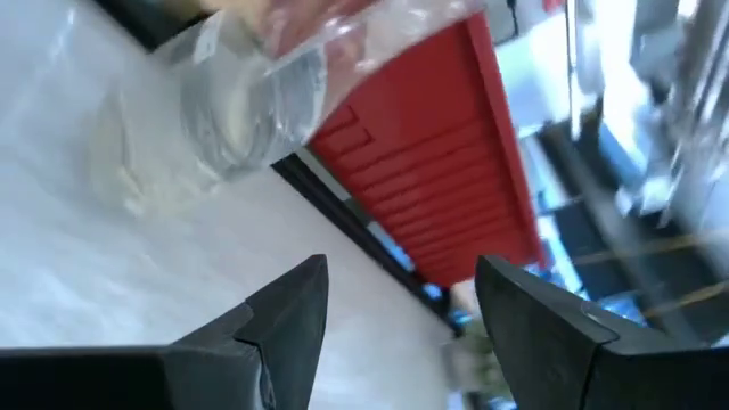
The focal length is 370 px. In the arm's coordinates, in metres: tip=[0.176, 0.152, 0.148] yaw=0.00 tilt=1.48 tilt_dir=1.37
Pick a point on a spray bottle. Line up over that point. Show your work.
Spray bottle: pixel (256, 84)
Going straight down, the gripper lands at: (40, 387)
Offset right in the image ≈ -0.054 m, ignoring height (the point only appears right of the landing spot because of the viewpoint)
Offset up in the image ≈ 0.086 m
Image right, in the arm's axes = (cos(yaw), sin(yaw)) = (cos(0.00), sin(0.00)) = (1.000, 0.000)
Image up, in the arm's axes = (-sin(yaw), cos(yaw)) = (0.000, 1.000)
Move = offset right * image right + offset up * image up = -0.054 * (1.000, 0.000) + 0.086 * (0.000, 1.000) = (-0.054, 0.086) m
Target = tip + move = (0.176, 0.152) + (-0.054, 0.086) = (0.122, 0.238) m
Length of the move = sqrt((-0.054)^2 + 0.086^2) = 0.102 m
Lined up already (within 0.02 m)? 0.102 >= 0.02, so no
